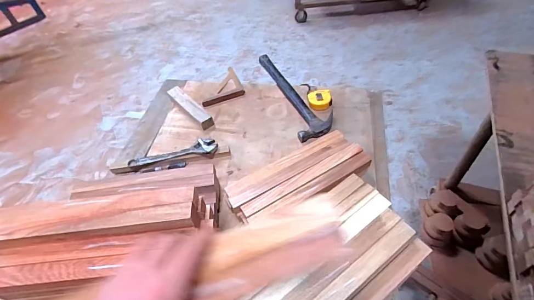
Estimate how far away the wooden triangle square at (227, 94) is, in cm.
103.9
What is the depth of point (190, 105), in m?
0.931
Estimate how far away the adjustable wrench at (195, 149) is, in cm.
83.8
